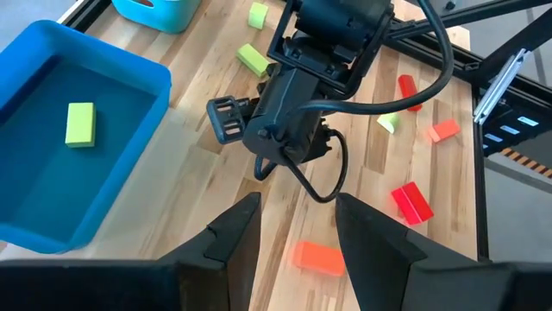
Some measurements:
Could you estimate how far the yellow-green bar block located at (257,18) is from the camera? Give it in centimeters. Answer in JSON.
Answer:
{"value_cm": 52.0}
The red bar located at (412,204): how wide? Give it in centimeters. Answer in JSON.
Answer:
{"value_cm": 3.8}
Determine the length of the red bar located at (412,204). Give it in centimeters. Answer in JSON.
Answer:
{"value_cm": 5.9}
distance from camera to the blue tray? Give it in centimeters. Answer in JSON.
Answer:
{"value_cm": 40.9}
